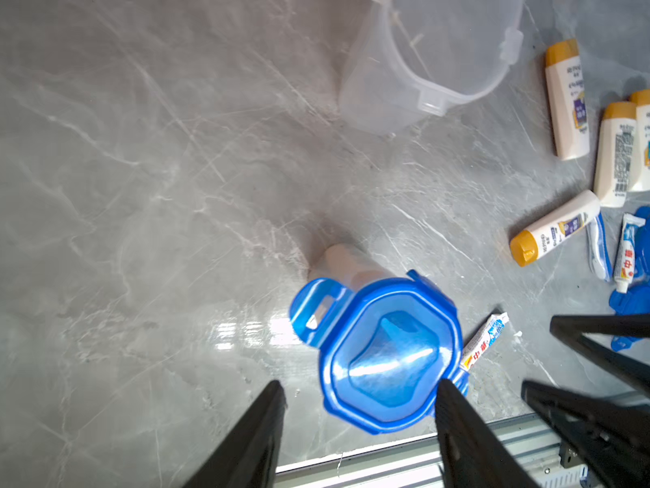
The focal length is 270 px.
Q: Estimate how far from the lens the toothpaste tube at pixel [631, 222] is. I need it in inches.
A: 15.3 inches or so.
Q: Check whether the width of the blue lid at pixel [387, 336] is under 2 inches. Answer yes or no.
A: no
Q: Distance of the bottle at pixel [563, 62] from the lens? I need it in inches.
A: About 11.7 inches.
